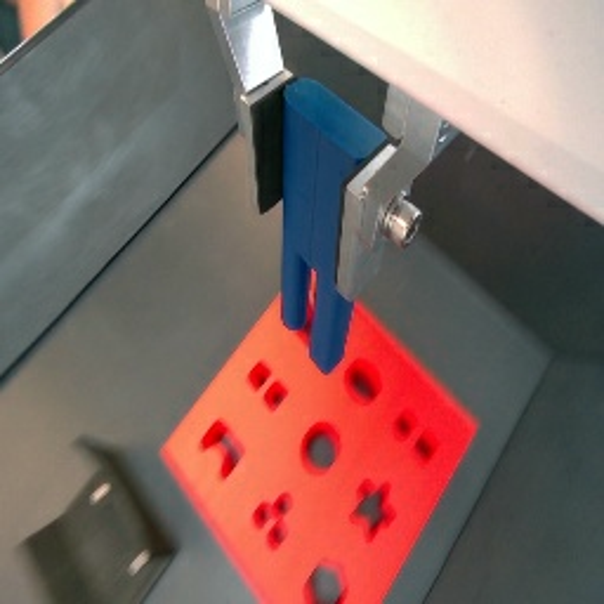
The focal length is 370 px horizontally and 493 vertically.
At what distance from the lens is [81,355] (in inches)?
18.85

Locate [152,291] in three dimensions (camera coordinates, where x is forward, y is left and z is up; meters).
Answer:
(0.500, 0.194, 0.011)

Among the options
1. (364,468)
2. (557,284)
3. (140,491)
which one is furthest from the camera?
(140,491)

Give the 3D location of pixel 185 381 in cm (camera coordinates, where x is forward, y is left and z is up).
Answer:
(45.8, 13.7, -7.4)

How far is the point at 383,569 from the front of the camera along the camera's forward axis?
0.336 m

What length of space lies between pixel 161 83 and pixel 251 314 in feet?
0.928

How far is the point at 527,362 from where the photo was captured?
432mm

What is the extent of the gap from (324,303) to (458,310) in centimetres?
35.4

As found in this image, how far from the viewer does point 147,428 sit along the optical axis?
444 mm

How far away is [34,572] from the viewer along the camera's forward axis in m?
0.370

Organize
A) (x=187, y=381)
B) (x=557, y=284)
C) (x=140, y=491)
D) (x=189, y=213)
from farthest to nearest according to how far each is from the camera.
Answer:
1. (x=189, y=213)
2. (x=187, y=381)
3. (x=140, y=491)
4. (x=557, y=284)

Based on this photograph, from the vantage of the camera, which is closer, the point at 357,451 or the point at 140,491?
the point at 357,451

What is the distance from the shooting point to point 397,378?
0.388 metres

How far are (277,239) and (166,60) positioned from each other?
0.251 metres

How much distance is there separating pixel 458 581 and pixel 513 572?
0.049 m

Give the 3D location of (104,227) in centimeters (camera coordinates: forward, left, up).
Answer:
(50.6, 26.3, 7.7)

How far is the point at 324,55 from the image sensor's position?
1.541 feet

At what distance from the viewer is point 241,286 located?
0.492 meters

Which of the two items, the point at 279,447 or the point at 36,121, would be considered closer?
the point at 279,447

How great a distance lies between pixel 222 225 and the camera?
524 millimetres

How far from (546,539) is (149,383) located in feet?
1.431

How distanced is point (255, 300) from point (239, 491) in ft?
0.609

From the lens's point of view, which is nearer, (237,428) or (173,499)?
(237,428)
